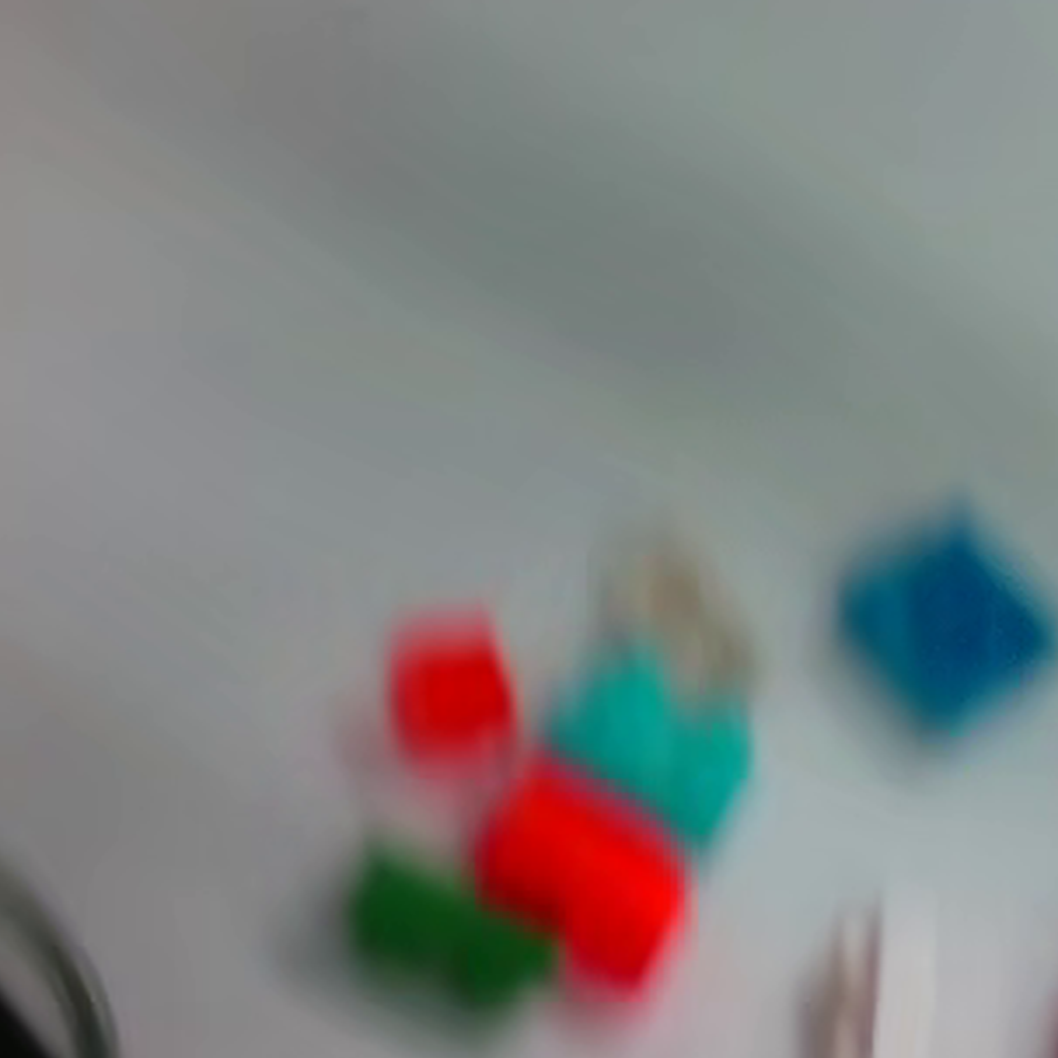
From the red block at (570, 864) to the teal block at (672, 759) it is 2.3 centimetres.
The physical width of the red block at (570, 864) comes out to 2.1 centimetres.
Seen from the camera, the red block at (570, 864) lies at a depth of 31.1 centimetres.
